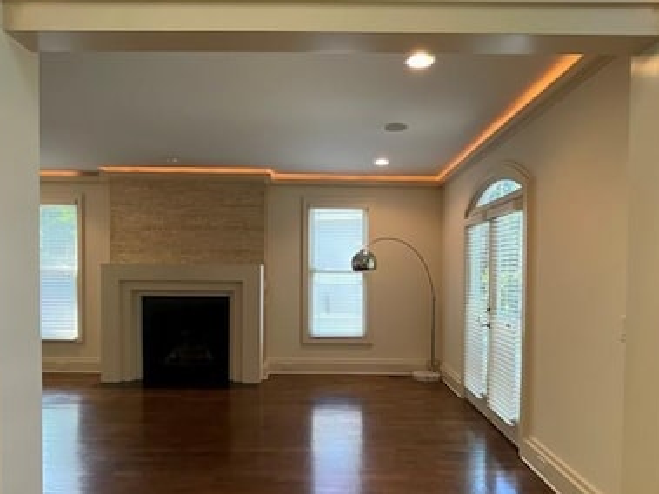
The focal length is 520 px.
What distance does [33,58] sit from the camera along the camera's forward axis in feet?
6.83

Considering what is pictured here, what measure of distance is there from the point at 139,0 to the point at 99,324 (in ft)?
18.3

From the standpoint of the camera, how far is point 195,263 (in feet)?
21.6

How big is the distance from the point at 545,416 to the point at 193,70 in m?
3.15

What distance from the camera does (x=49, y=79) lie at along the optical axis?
3438 mm

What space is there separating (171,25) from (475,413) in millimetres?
4310

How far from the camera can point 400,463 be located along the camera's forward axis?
11.7 feet

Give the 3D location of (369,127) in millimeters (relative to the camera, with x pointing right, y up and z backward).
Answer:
(344, 973, -4422)

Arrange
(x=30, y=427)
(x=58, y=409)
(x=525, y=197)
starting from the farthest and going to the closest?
(x=58, y=409) > (x=525, y=197) > (x=30, y=427)

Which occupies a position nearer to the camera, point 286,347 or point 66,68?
point 66,68

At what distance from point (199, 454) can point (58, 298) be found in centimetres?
404

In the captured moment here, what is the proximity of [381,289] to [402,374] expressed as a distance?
45.4 inches

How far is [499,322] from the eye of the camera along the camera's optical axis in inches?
176

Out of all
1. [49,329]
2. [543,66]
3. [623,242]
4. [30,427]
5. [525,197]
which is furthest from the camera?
[49,329]

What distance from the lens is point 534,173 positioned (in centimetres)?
374

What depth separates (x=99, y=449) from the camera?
3886 millimetres

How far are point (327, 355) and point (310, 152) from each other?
2812 millimetres

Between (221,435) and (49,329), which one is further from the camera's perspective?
(49,329)

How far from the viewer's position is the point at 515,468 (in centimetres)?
349

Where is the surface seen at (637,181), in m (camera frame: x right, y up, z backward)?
(1.20, 0.25, -2.01)

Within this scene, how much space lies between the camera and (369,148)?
5170 mm

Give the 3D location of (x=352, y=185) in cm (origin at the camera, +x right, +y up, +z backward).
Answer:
(31, 78, -684)

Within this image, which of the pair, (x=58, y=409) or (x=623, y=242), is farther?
(x=58, y=409)
